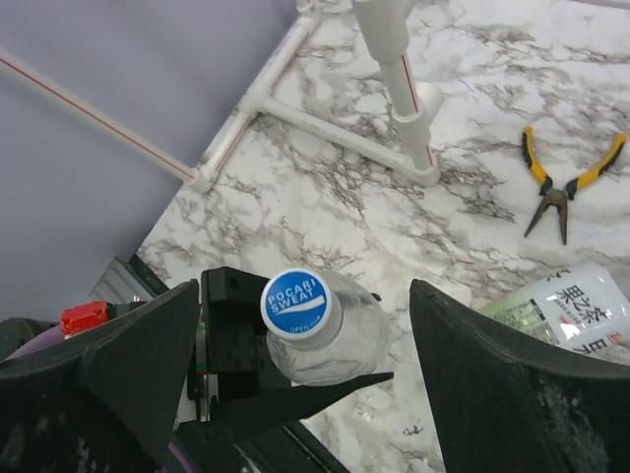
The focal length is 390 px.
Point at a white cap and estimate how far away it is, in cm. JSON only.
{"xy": [300, 309], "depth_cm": 15.2}
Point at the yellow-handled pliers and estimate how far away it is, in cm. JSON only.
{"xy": [556, 197], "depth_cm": 46.6}
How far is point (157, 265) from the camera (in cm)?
72.4
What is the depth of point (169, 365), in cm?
11.9
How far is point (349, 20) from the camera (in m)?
0.711
